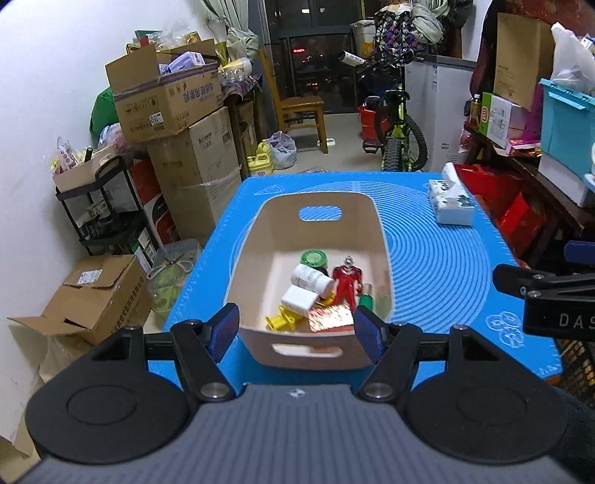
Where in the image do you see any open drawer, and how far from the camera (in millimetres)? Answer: Open drawer not visible
What's the spatial distance between the bin located at [260, 238] and the point at [505, 296]? Answer: Around 462 millimeters
